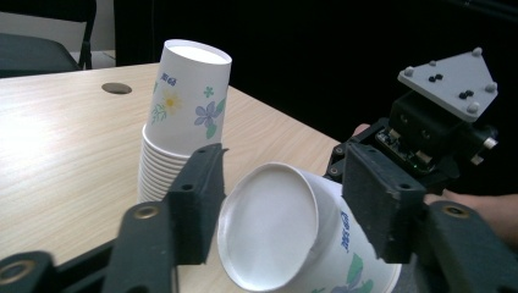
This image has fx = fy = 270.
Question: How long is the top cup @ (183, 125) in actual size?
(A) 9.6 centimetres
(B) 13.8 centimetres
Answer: A

